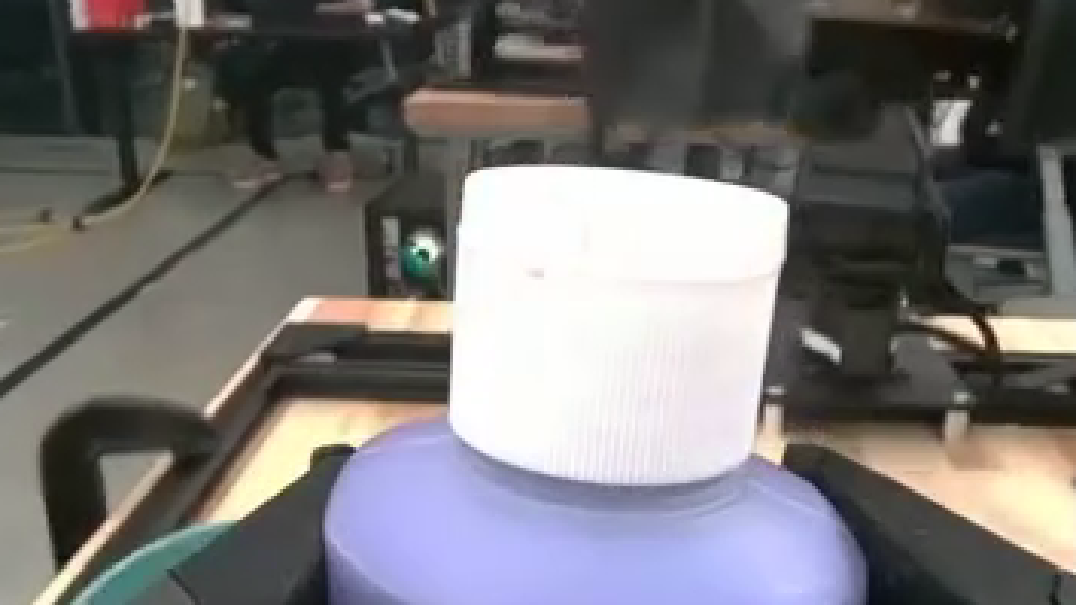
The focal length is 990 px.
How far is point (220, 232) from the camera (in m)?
3.94
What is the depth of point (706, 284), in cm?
7.3
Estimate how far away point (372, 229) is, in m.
2.61
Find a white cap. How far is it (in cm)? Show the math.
Position in the image: (621, 262)
Edge pixels: (455, 311), (767, 342)
Span in pixels = √((767 − 455)² + (342 − 311)²) = 314 px
Physical span ≈ 2.5 cm
Depth = focal length × physical span / span in pixels = 990 × 2.5 / 314 = 7.9 cm
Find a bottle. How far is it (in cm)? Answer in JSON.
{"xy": [600, 576], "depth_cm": 7.3}
